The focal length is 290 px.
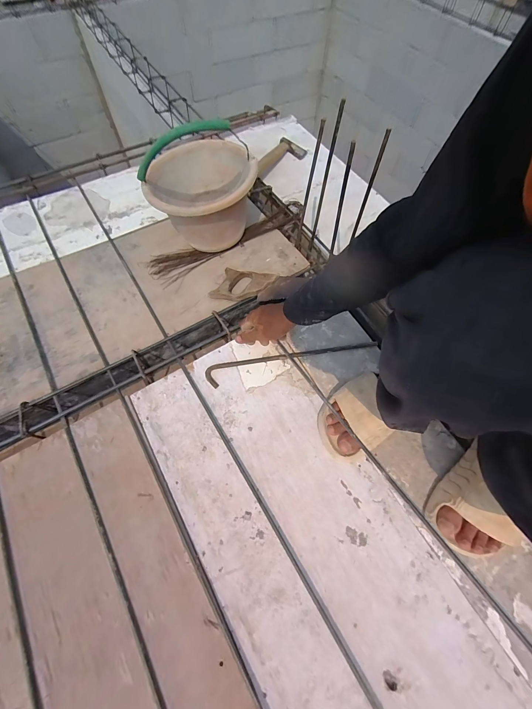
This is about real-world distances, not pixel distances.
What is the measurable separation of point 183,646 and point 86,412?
1.569 ft

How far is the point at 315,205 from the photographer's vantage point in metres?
0.916

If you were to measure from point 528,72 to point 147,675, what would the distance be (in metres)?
0.721

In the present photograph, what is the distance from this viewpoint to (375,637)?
1.442 ft

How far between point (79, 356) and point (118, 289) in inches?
7.34

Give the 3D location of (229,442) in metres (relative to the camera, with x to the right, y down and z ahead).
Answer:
(-0.069, 0.168, 0.556)

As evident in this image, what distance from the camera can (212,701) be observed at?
39.4cm

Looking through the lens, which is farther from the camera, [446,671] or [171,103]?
[171,103]

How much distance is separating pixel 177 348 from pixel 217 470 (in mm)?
316

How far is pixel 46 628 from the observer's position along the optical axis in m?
0.414

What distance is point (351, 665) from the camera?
1.378 feet

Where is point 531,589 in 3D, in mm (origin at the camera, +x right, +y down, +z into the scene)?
(430, 382, 473)

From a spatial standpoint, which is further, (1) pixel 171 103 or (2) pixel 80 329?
(1) pixel 171 103

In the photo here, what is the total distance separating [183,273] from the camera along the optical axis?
73.1 cm

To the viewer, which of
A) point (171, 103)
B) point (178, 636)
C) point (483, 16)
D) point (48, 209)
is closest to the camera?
point (178, 636)

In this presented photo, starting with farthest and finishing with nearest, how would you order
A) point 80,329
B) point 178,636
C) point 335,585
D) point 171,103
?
point 171,103, point 80,329, point 335,585, point 178,636

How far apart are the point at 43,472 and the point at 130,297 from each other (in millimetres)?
393

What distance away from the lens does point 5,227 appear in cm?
78.4

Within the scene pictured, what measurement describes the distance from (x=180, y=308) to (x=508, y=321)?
0.626 metres

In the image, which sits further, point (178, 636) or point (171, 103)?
point (171, 103)

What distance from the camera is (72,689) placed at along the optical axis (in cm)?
38.7

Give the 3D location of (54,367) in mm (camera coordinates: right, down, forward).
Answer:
(-440, 28, 608)

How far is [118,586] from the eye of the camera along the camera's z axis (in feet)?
1.449
